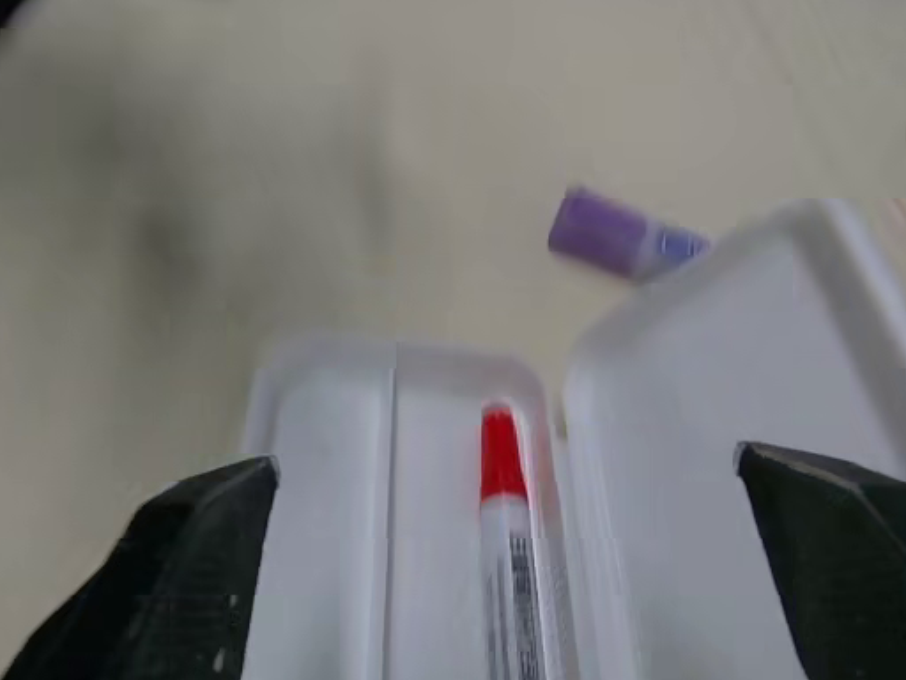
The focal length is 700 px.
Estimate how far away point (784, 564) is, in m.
0.09
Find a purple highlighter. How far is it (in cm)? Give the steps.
Position in the image: (597, 229)
Edges: (614, 273), (639, 213)
Apparent size = √((639 − 614)² + (273 − 213)²) = 65 px
Actual size ≈ 2.5 cm
Distance = focal length × actual size / apparent size = 700 × 2.5 / 65 = 26.9 cm
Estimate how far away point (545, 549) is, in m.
0.19
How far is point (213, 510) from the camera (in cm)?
8.0
